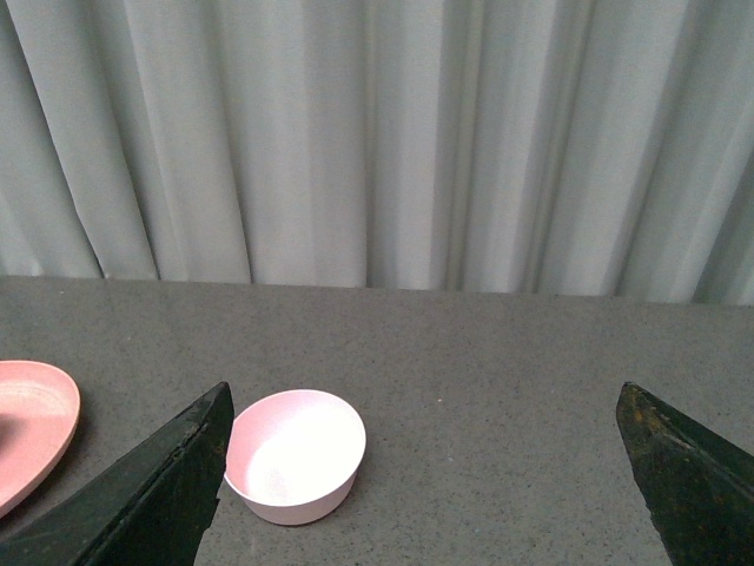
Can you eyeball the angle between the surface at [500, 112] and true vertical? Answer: 1°.
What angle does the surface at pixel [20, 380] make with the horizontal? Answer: 36°.
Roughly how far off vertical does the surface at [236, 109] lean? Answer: 1°.
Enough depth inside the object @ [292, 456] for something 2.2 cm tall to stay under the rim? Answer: Yes.
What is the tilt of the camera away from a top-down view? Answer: 60°.
